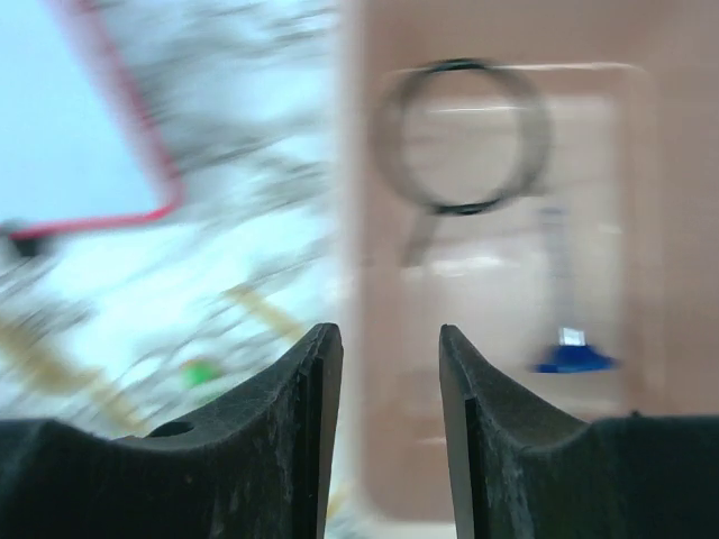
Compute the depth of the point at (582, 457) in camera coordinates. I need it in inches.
1.4

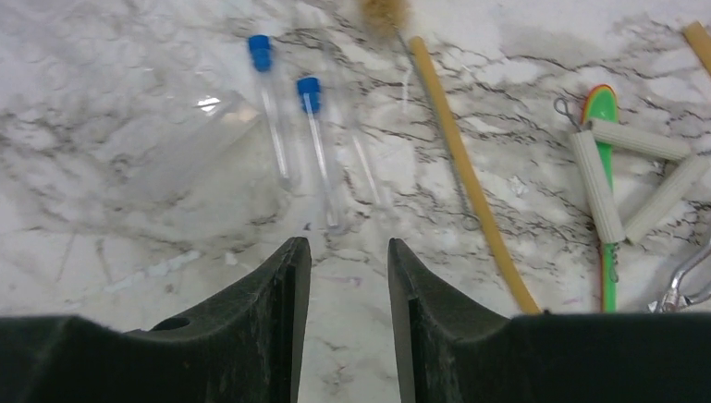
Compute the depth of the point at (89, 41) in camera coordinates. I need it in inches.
9.3

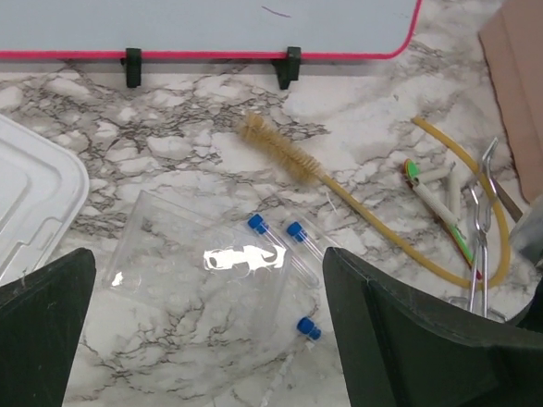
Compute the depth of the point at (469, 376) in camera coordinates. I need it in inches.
2.6

